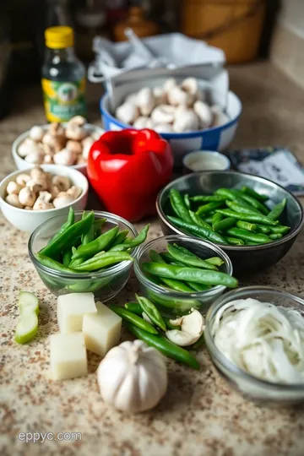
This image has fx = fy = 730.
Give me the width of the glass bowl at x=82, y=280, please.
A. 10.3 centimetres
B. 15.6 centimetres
A.
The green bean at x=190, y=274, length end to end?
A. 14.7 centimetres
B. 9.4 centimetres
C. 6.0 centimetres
B.
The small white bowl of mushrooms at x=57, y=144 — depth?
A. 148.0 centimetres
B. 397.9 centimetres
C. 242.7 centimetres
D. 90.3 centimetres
D.
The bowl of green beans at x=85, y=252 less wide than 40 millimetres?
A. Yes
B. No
B.
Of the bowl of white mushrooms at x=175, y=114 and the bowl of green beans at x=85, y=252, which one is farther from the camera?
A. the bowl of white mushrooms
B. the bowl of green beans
A.
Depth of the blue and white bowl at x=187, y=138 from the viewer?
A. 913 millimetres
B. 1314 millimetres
A.
